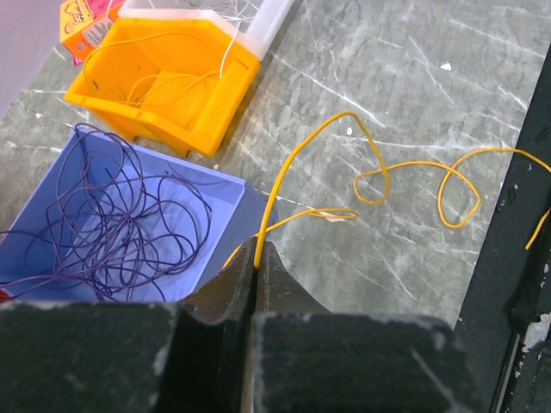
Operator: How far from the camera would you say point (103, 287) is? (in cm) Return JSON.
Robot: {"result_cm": 34.1}
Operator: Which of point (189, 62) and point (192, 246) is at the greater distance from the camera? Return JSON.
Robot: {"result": "point (189, 62)"}
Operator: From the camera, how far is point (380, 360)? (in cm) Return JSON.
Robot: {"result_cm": 3.1}
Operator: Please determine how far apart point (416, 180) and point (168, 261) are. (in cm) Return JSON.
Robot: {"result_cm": 24.2}
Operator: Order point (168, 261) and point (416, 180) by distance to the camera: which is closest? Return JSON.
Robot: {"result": "point (416, 180)"}
